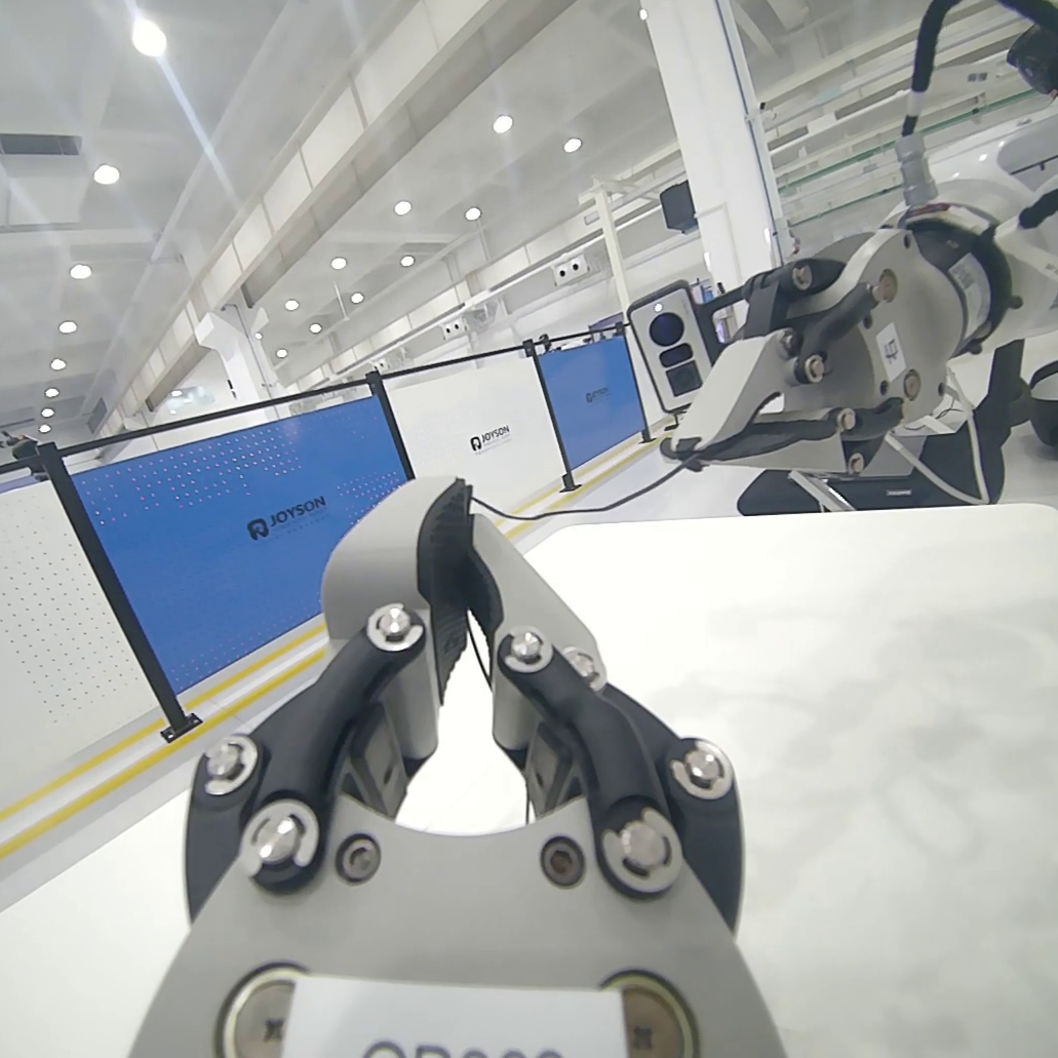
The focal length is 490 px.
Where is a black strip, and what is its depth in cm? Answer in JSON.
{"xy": [50, 458], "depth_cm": 158.9}
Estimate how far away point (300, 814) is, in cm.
6.3
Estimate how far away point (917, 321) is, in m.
0.197
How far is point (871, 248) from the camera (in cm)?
18.7
